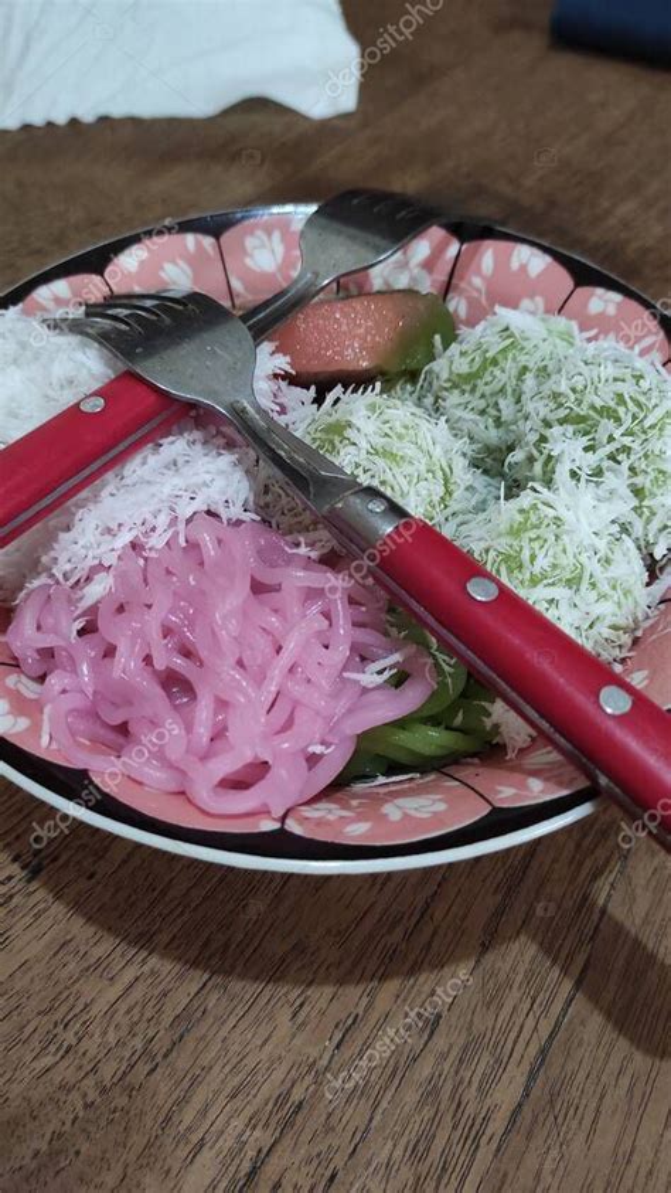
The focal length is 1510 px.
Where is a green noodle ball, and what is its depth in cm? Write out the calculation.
Position in the image: (569, 560)
Endpoints: (503, 502), (639, 625)
Apparent span = √((639 - 503)² + (625 - 502)²) = 183 px
Physical span ≈ 4.6 cm
Depth = focal length × physical span / apparent span = 1510 × 4.6 / 183 = 38.0 cm
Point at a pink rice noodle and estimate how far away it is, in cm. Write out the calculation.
Position in the image: (215, 668)
Endpoints: (16, 655), (432, 680)
Apparent span = √((432 - 16)² + (680 - 655)²) = 417 px
Physical span ≈ 10.2 cm
Depth = focal length × physical span / apparent span = 1510 × 10.2 / 417 = 36.9 cm
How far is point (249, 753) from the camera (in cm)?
35.7
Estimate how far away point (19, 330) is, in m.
0.430
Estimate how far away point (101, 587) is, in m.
0.379
